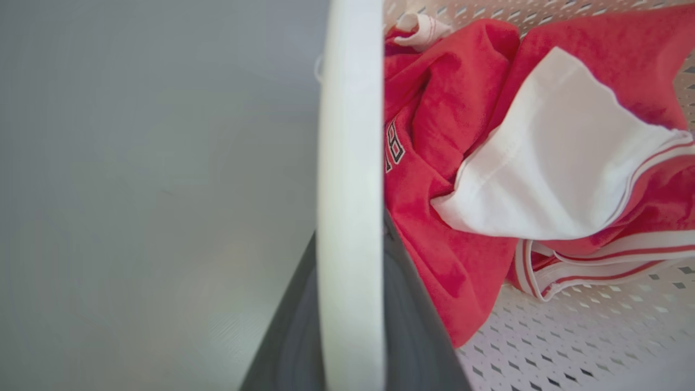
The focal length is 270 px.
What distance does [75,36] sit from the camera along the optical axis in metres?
0.257
